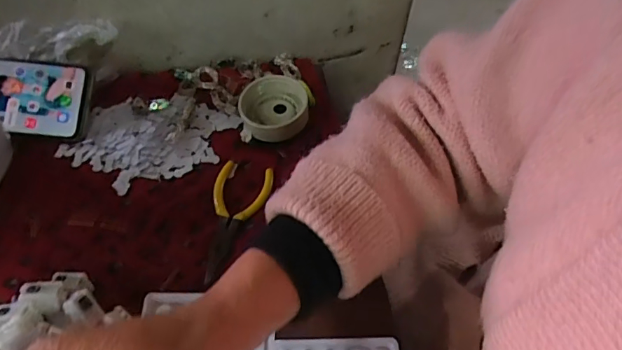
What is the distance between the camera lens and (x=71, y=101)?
45.2 cm

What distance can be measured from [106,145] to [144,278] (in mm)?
153

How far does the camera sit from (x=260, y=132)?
43.3 cm

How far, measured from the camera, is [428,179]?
1.035 ft

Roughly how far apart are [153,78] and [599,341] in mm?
468

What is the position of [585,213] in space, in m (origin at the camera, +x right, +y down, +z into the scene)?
(0.132, 0.019, 0.222)

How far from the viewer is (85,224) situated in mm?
395

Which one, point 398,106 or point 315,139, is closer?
point 398,106

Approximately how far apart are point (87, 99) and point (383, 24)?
34.3cm

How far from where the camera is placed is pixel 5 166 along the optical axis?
425 mm

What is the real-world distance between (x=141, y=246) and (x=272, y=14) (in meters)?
0.305

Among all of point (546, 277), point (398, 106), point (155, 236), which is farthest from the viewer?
point (155, 236)

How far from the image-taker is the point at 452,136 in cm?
31.8

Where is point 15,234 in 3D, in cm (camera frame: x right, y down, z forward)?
(-24.9, 5.0, 38.7)

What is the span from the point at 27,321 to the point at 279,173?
0.232m

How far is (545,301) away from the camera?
0.237 meters

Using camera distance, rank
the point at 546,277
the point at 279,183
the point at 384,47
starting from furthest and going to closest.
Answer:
the point at 384,47
the point at 279,183
the point at 546,277

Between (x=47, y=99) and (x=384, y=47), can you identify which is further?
(x=384, y=47)

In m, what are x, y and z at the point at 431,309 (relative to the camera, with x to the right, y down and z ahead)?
(0.111, 0.124, 0.427)

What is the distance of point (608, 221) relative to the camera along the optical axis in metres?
0.209

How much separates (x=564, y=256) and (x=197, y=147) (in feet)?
1.087

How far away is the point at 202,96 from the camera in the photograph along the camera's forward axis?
1.587 ft

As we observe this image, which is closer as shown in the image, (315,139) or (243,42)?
(315,139)
